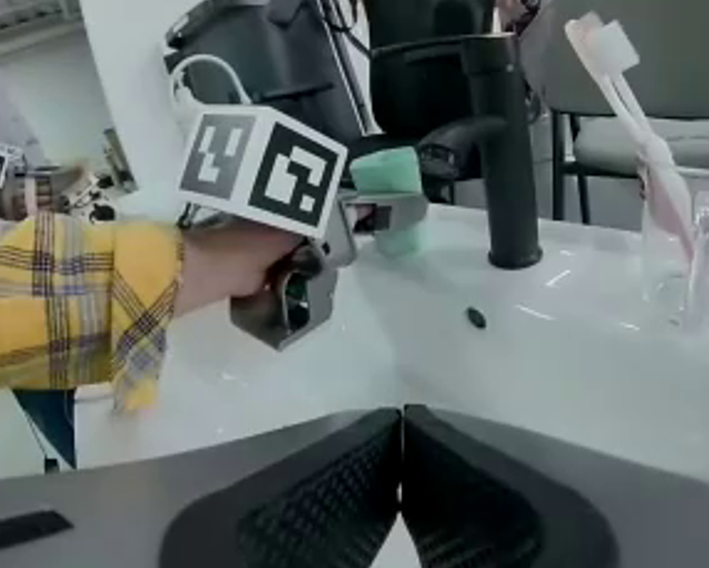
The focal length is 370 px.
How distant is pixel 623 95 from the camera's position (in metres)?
0.136

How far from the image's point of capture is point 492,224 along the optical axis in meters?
0.278

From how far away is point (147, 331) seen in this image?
0.231 meters

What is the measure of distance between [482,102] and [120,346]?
286 millimetres

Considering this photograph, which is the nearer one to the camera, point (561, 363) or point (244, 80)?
point (561, 363)

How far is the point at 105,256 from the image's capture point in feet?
0.699

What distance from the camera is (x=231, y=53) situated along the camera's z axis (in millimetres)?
1048

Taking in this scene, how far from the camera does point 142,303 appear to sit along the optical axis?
0.223 m

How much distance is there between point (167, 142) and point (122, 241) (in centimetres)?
150.6

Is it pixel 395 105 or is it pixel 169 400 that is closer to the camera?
pixel 169 400

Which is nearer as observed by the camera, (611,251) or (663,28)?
(611,251)

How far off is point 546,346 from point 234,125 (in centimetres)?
23.1

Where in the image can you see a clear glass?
(705, 229)

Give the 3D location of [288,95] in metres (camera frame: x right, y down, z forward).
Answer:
(-0.215, -0.572, 1.067)

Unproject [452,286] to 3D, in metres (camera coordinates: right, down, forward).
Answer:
(0.079, 0.003, 0.299)

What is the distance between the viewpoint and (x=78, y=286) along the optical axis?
20.3 centimetres

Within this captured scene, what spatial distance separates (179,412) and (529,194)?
0.307 metres

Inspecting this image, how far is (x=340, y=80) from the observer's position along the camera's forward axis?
3.896 feet
